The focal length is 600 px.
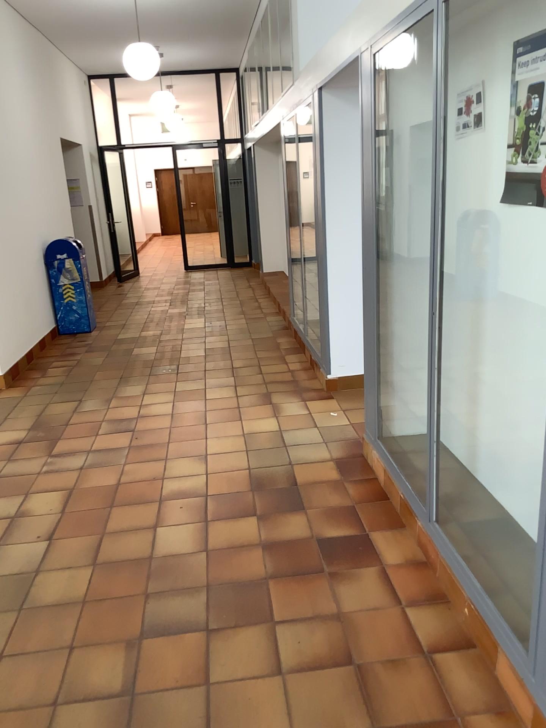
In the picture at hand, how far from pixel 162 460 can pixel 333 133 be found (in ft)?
8.11

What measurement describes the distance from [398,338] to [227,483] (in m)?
1.24

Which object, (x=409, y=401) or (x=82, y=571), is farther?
(x=409, y=401)

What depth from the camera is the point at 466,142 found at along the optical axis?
9.00ft

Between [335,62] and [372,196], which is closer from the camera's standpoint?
[372,196]

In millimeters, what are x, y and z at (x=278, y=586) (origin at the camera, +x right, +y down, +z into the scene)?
(28, 933, 2453)

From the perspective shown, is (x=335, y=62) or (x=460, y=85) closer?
(x=460, y=85)

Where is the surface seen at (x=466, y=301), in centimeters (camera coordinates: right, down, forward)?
(96, -27, 298)

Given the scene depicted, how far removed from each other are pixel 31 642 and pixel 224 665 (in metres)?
0.74

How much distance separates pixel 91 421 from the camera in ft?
14.1

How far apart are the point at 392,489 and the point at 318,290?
207 cm

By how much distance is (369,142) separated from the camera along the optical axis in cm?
296

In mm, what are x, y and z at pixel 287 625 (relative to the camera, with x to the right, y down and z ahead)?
(57, 996, 2232)

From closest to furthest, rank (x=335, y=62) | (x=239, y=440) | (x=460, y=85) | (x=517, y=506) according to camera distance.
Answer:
1. (x=517, y=506)
2. (x=460, y=85)
3. (x=335, y=62)
4. (x=239, y=440)

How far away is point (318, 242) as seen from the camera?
4445 mm

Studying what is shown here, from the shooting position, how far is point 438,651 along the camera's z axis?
6.81 feet

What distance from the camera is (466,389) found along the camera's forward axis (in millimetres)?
3020

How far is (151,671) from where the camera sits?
2.07 metres

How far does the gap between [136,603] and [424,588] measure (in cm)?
114

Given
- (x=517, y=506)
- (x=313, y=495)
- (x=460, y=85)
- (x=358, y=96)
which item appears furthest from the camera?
(x=313, y=495)

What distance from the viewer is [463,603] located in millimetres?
2197

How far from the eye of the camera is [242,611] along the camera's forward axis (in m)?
2.32

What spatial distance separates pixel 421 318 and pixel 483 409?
0.71 m
